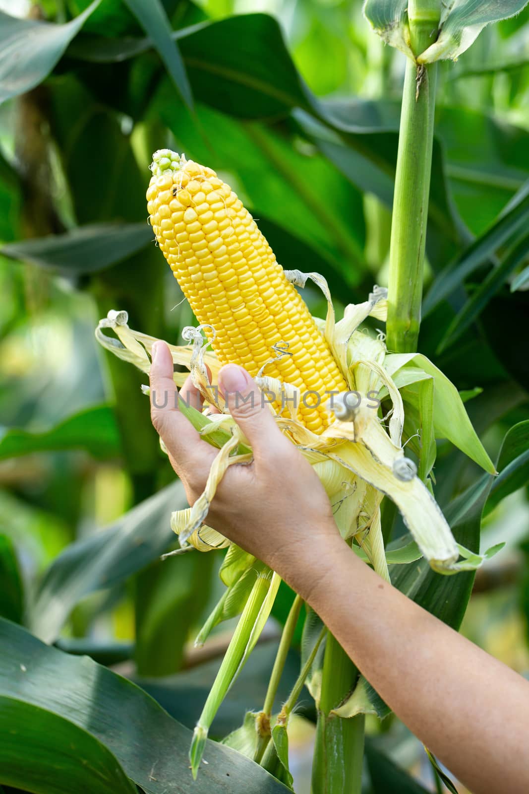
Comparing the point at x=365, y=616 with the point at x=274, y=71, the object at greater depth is the point at x=274, y=71.
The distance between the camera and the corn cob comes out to 21.4 inches.
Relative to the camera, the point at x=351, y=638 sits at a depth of 19.1 inches.
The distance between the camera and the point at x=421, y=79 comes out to 21.0 inches.
